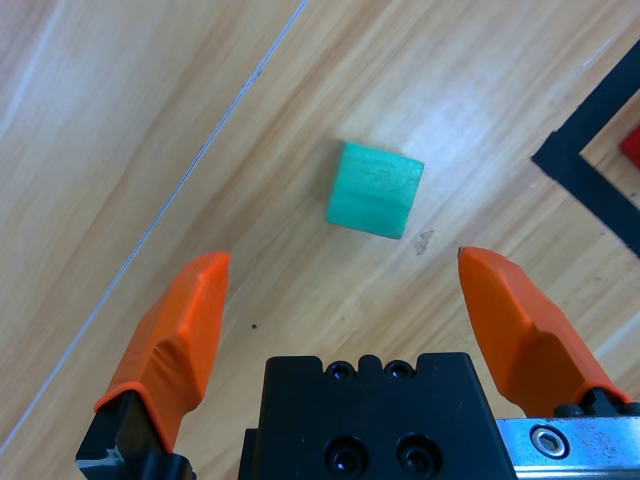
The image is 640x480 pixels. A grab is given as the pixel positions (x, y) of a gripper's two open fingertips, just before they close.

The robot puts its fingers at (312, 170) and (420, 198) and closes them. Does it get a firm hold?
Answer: Yes

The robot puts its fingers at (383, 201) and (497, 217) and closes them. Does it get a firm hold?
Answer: No

